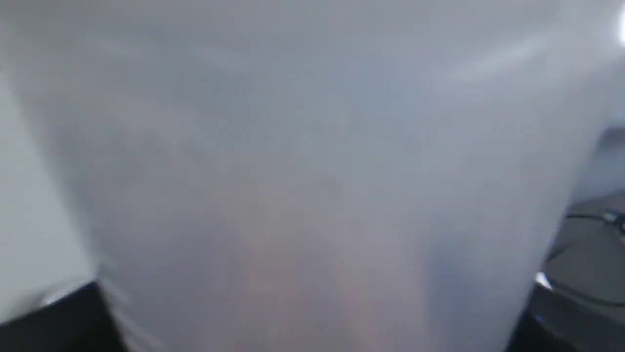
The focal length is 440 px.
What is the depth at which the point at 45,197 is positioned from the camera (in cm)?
32.2

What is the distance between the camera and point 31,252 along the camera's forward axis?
0.957 ft

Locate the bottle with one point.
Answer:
(312, 171)

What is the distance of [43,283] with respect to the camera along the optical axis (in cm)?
28.4

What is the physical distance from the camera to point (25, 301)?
0.270 meters
